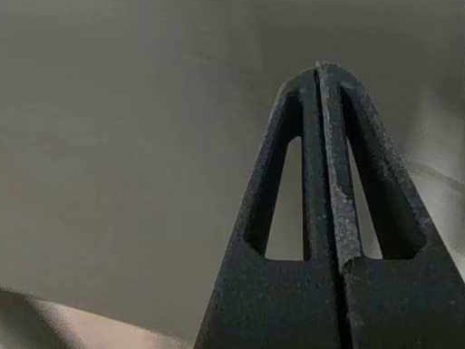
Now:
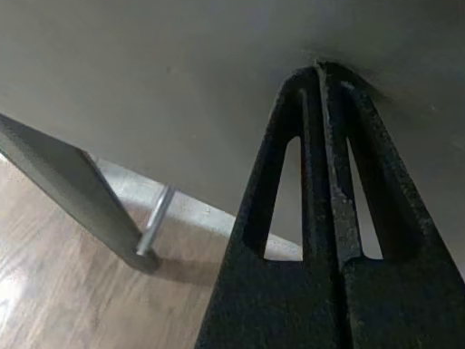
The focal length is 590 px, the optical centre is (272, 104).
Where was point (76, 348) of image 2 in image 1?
out of view
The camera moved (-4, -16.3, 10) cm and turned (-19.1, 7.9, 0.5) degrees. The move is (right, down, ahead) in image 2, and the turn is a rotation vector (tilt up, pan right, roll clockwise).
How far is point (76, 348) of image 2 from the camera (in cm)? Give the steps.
Match in image 1: out of view, so can't triangulate
Depth by eye: about 81.7 cm
